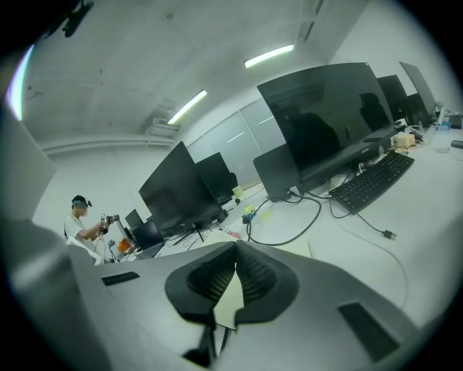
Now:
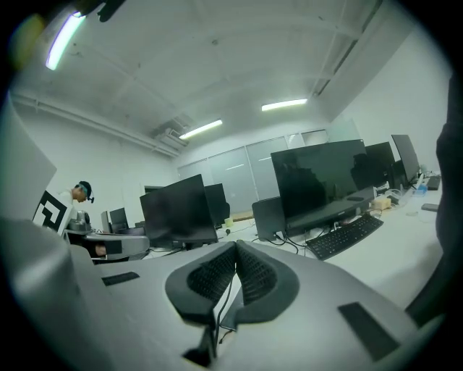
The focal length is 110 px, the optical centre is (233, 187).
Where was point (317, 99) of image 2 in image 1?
[305, 44]
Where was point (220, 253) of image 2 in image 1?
on the gripper
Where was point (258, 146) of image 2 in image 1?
[253, 107]
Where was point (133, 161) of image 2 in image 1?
[132, 163]
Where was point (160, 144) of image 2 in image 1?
[152, 137]
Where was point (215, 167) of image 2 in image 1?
[214, 141]
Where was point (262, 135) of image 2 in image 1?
[255, 94]
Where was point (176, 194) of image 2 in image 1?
[166, 174]
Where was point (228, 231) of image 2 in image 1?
[237, 201]
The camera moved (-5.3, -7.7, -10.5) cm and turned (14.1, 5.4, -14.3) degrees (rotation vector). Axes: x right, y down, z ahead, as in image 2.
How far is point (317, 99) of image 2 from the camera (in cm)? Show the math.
In image 1: (305, 44)
Lens distortion: too large to triangulate
Depth ≈ 287.7 cm
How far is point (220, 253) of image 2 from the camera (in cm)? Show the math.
In image 1: it moves with the camera, so can't triangulate
Depth ≈ 8.0 cm
